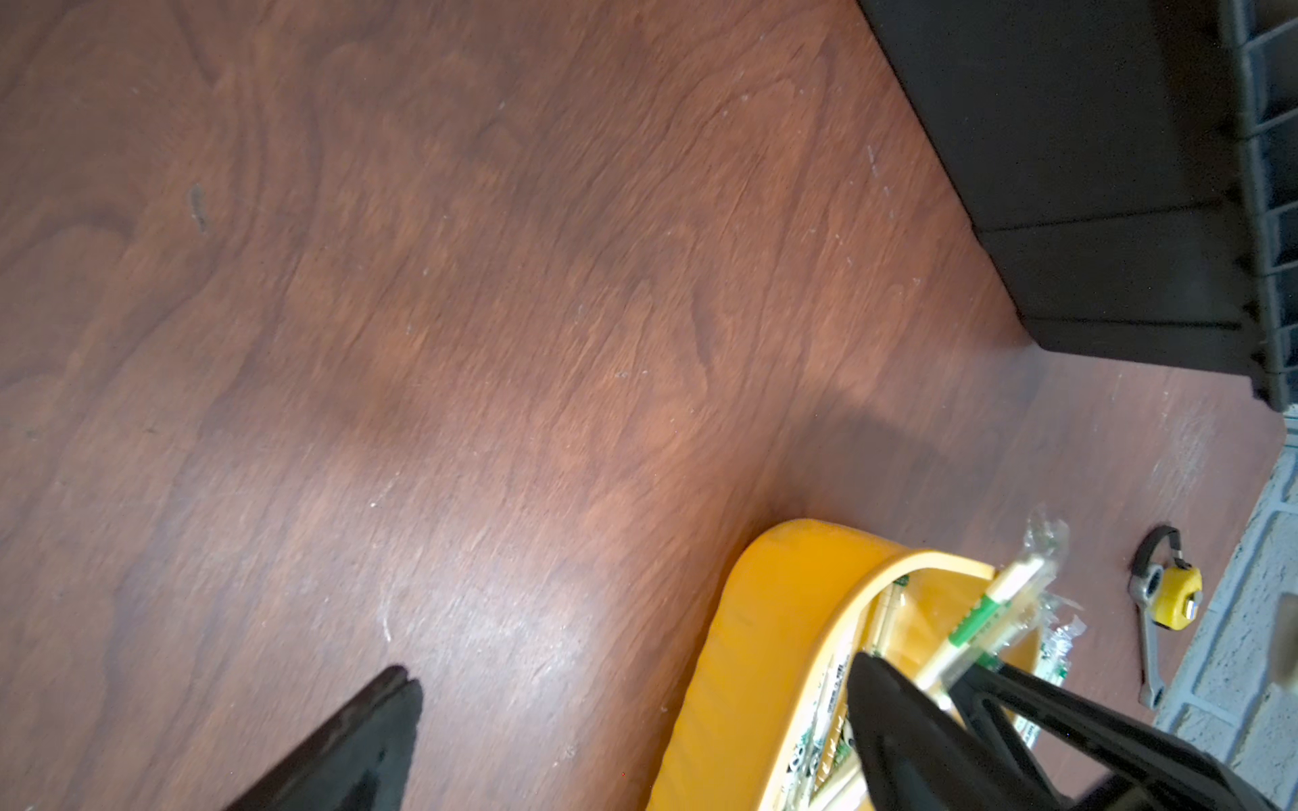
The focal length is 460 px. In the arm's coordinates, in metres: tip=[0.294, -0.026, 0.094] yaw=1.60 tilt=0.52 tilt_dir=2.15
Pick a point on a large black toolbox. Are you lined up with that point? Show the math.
Large black toolbox: at (1111, 116)
Where the gripper would land: (544, 518)
Gap right in the image ~ 0.187 m
Gap up in the image ~ 0.130 m
Image right, in the arm's axes = (cos(yaw), sin(yaw)) = (cos(1.60), sin(1.60)) = (-0.029, 1.000)
Image up, in the arm's axes = (-sin(yaw), cos(yaw)) = (-1.000, -0.029)
Move = gap right * image right + gap up * image up = 0.187 * (-0.029, 1.000) + 0.130 * (-1.000, -0.029) = (-0.135, 0.183) m
New position = tip + move = (0.294, -0.026) + (-0.135, 0.183) = (0.159, 0.157) m
Distance to move = sqrt((-0.135)**2 + 0.183**2) = 0.227 m
Lined up (within 0.02 m)? 0.227 >= 0.02, so no
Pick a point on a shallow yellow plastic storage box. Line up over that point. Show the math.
Shallow yellow plastic storage box: at (808, 576)
Where the gripper would land: (544, 518)
Gap right in the image ~ 0.088 m
Gap up in the image ~ -0.024 m
Image right, in the arm's axes = (cos(yaw), sin(yaw)) = (cos(1.60), sin(1.60)) = (-0.029, 1.000)
Image up, in the arm's axes = (-sin(yaw), cos(yaw)) = (-1.000, -0.029)
Move = gap right * image right + gap up * image up = 0.088 * (-0.029, 1.000) + (-0.024) * (-1.000, -0.029) = (0.021, 0.089) m
New position = tip + move = (0.294, -0.026) + (0.021, 0.089) = (0.315, 0.063) m
Distance to move = sqrt(0.021**2 + 0.089**2) = 0.091 m
Lined up before moving (within 0.02 m)? 0.091 >= 0.02, so no
